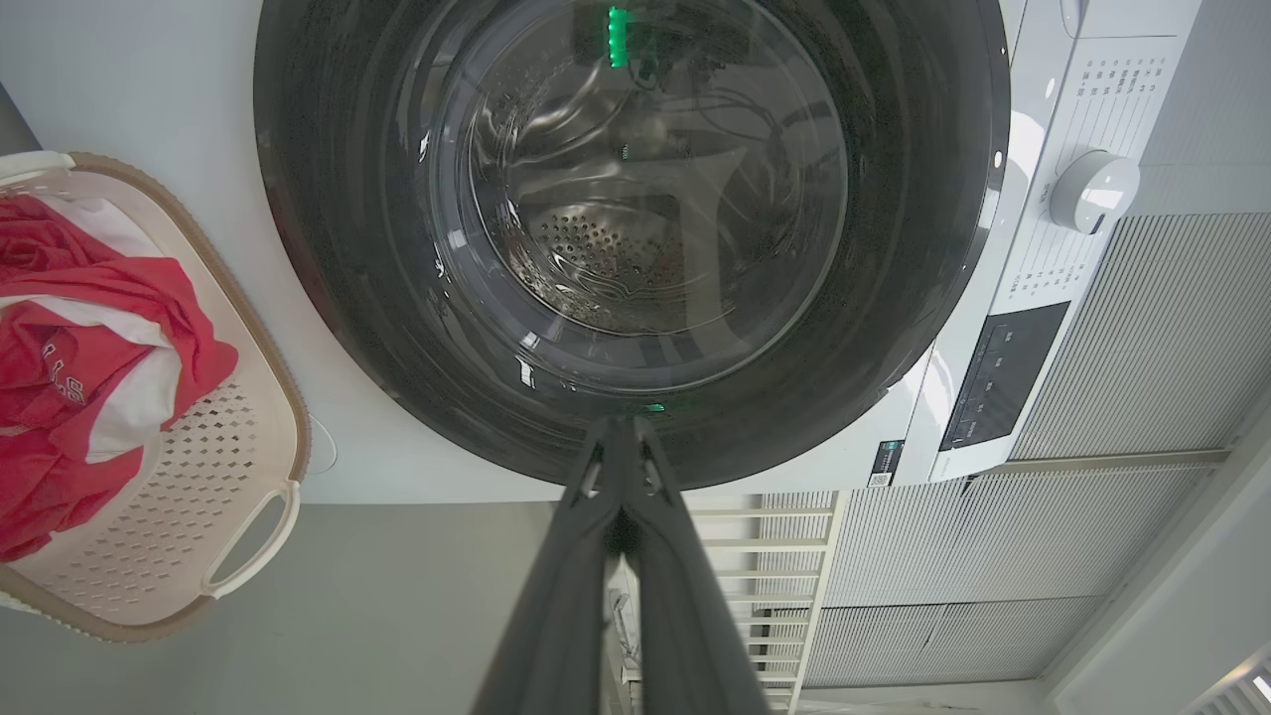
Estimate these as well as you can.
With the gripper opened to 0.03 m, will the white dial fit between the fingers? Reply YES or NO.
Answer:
NO.
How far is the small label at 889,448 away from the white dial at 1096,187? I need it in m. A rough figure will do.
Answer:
0.26
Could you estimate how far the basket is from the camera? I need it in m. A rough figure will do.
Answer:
0.33
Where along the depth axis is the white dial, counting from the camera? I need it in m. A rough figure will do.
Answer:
0.32
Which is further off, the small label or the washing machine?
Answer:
small label
